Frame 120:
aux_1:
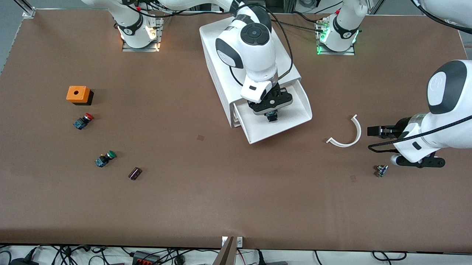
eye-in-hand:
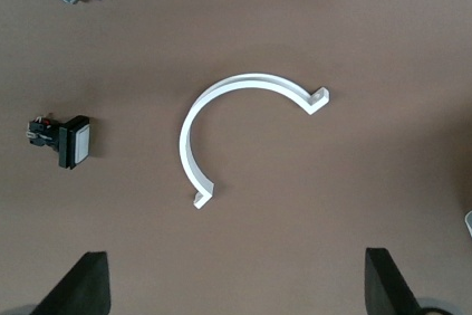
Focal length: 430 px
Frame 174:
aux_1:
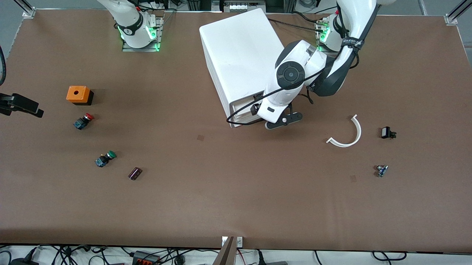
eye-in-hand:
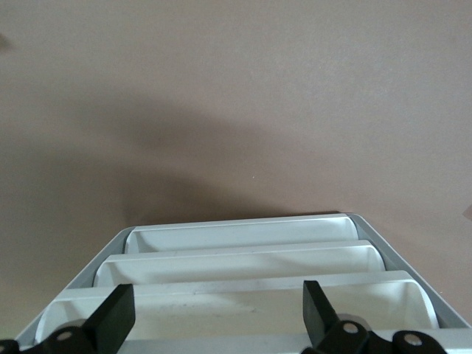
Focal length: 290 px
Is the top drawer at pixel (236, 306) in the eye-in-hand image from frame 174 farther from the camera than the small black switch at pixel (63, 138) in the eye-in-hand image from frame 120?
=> No
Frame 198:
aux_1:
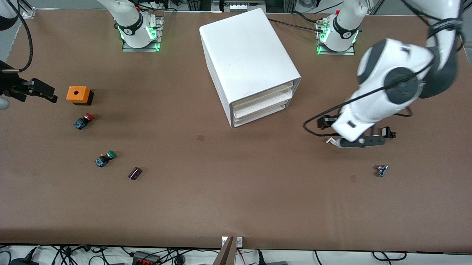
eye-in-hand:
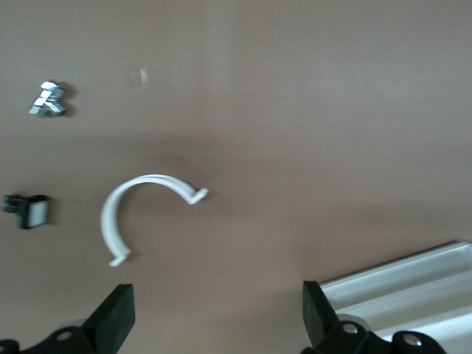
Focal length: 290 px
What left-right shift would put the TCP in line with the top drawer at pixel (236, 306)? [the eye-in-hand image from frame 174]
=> 1 cm right
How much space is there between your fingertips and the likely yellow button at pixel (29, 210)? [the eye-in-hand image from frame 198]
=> 42 cm
